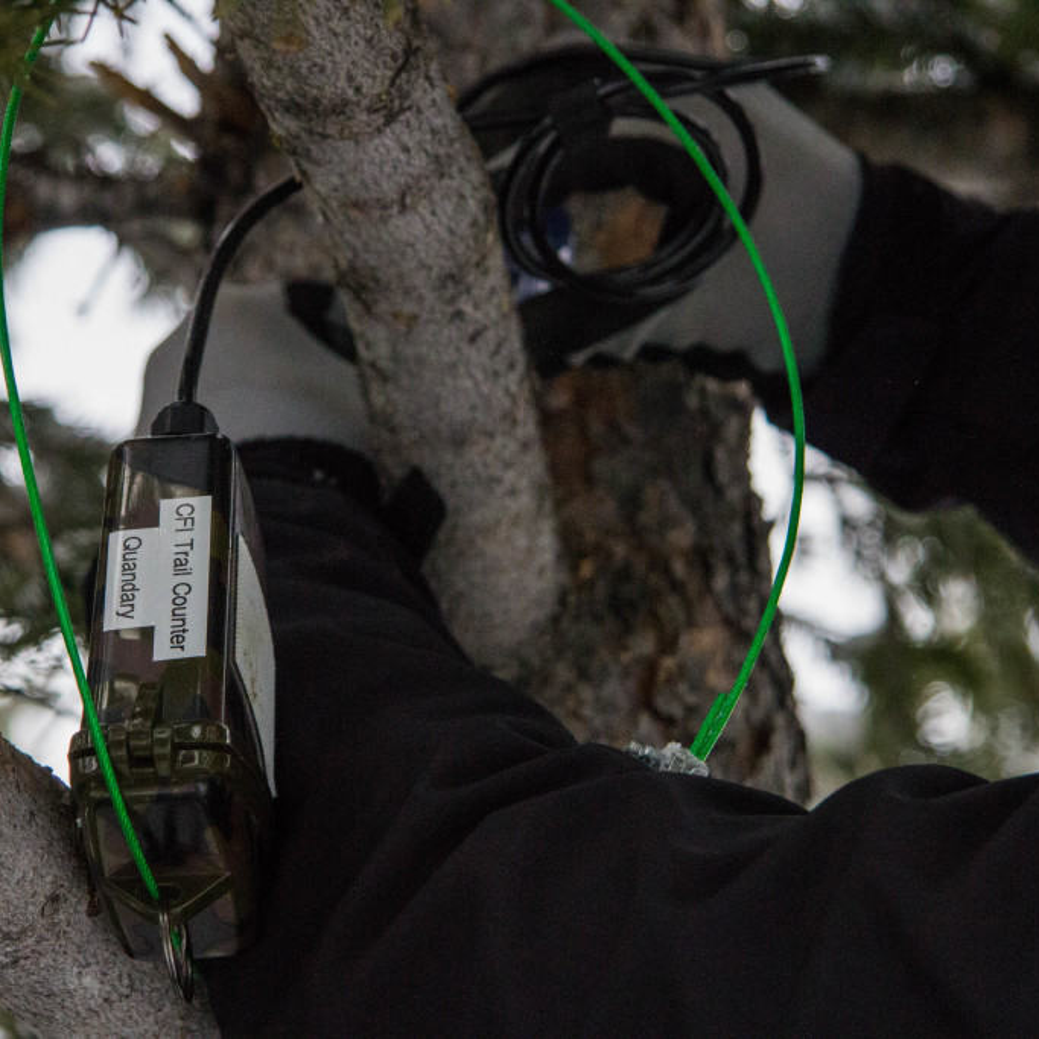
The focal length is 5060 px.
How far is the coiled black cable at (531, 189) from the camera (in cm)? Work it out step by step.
Endpoints: (179, 397), (826, 62)
True size ~ 22.2 cm
Apparent size = sqrt((826 - 179)**2 + (397 - 62)**2) = 729 px
Distance from the camera = focal length * true size / apparent size = 5060 * 22.2 / 729 = 154.1 cm
